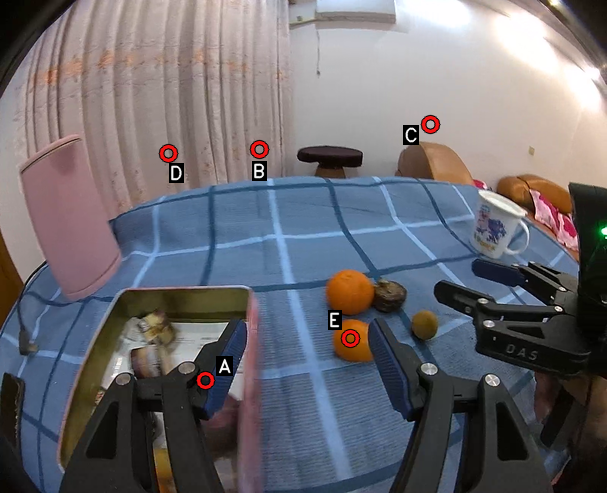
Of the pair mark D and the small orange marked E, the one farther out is mark D.
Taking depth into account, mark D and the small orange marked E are 1.242 metres apart.
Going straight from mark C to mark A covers 2.716 metres.
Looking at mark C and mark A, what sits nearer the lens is mark A.
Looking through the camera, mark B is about 1.877 metres away.
